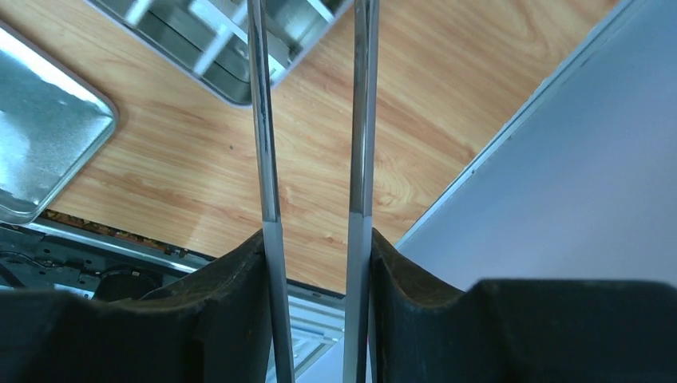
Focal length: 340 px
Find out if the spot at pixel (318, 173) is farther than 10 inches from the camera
Yes
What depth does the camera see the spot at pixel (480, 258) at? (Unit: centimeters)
About 36.8 centimeters
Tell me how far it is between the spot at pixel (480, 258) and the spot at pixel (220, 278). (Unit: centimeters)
About 34.1 centimeters
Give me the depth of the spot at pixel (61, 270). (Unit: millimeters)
About 392 millimeters
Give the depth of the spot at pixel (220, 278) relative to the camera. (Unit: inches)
About 3.4 inches
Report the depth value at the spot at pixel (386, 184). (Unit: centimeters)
About 37.0 centimeters
